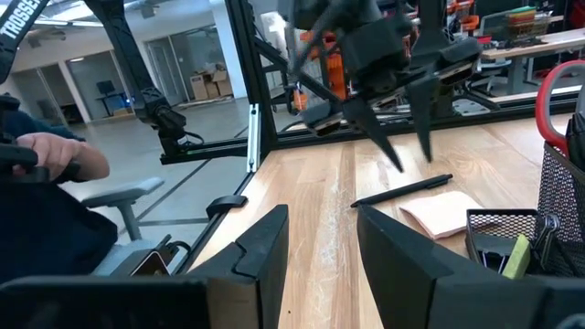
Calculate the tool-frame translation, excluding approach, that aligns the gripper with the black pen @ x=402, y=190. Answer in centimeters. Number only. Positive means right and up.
(+12.9, -10.7)
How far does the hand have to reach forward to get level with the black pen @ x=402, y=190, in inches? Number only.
9.8
